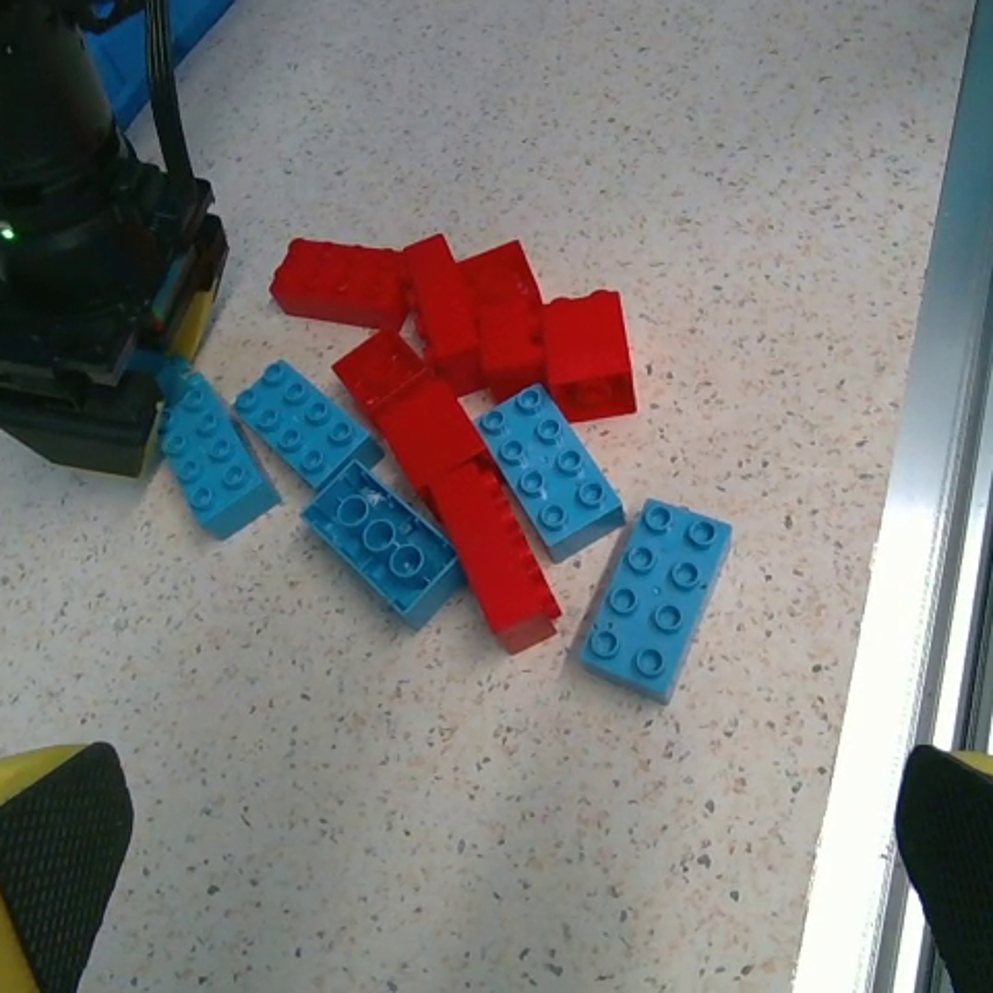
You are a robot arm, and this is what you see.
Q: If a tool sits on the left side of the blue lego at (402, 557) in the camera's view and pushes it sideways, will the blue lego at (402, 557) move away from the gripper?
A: no
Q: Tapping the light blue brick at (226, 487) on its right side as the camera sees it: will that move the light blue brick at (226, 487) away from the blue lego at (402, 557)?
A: yes
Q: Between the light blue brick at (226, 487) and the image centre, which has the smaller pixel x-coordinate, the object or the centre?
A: the object
